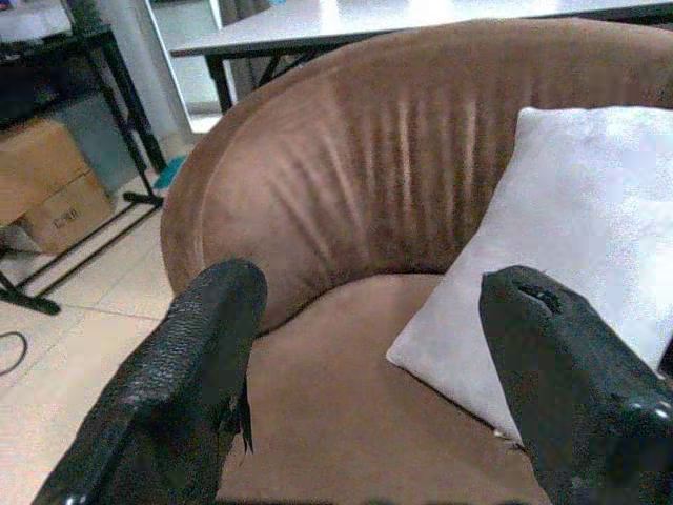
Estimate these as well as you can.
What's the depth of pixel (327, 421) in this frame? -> 20.5 inches
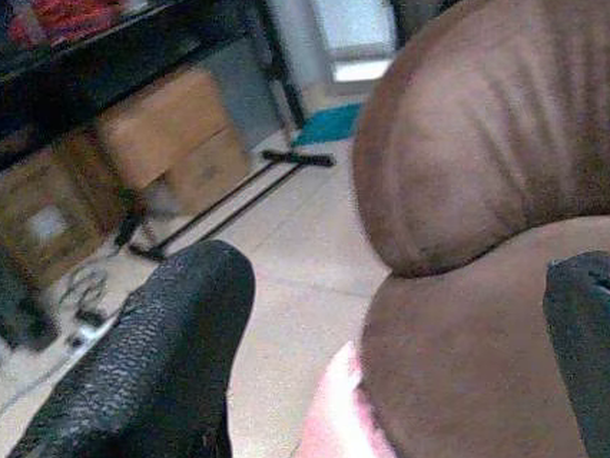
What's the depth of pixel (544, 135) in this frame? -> 32.0 inches
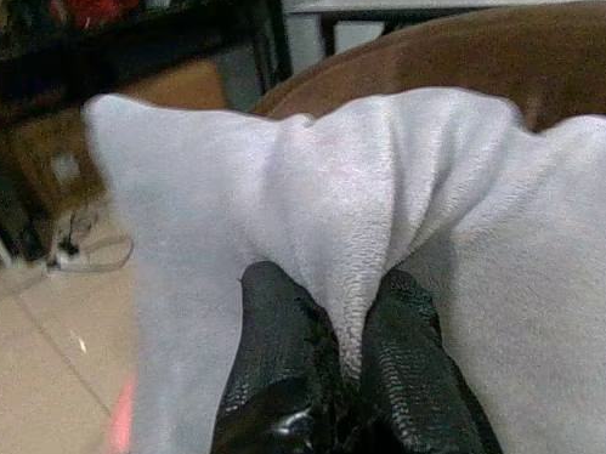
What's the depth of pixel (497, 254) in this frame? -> 4.0 inches
